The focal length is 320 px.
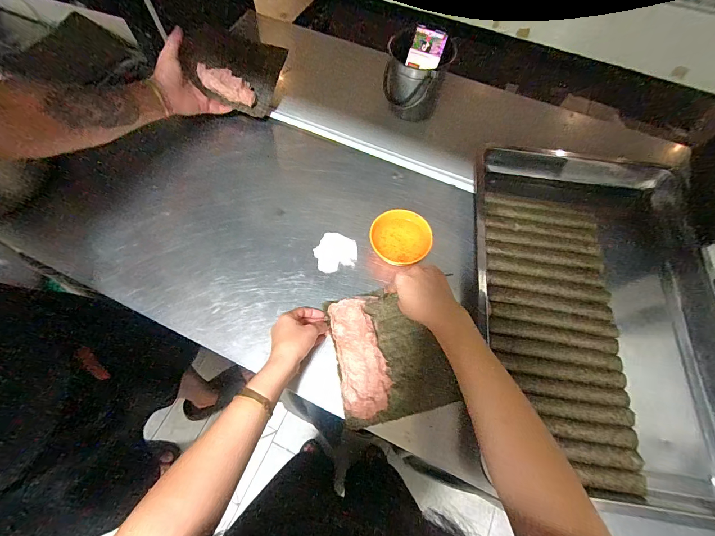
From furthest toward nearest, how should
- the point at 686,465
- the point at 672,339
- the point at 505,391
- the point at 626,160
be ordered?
the point at 626,160 > the point at 672,339 > the point at 686,465 > the point at 505,391

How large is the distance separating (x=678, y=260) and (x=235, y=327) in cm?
78.4

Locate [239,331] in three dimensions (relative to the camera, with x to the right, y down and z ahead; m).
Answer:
(-0.191, 0.104, 0.526)

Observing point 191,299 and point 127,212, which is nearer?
point 191,299

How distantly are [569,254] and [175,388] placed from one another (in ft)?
2.891

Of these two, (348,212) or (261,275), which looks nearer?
(261,275)

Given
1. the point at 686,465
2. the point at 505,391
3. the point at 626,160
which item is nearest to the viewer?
the point at 505,391

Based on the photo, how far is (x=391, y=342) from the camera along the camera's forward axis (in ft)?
1.709

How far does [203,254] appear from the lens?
0.579 m

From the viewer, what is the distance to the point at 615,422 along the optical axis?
0.456 metres

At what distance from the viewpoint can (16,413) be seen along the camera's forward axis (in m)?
0.457

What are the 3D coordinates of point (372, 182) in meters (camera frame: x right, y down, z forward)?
(0.031, -0.171, 0.647)

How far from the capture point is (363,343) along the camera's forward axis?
0.511 m

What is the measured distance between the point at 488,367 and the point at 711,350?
0.444 meters

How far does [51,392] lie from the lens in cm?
50.2

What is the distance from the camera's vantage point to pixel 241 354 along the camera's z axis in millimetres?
506

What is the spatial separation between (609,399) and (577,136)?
0.563 meters

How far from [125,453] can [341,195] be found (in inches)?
25.69

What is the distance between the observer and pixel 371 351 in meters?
0.501

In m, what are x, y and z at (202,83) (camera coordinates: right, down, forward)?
(-0.314, -0.373, 0.654)

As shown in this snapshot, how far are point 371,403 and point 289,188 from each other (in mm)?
426

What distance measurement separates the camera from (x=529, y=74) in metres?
0.705

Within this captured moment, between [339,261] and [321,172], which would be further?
[321,172]
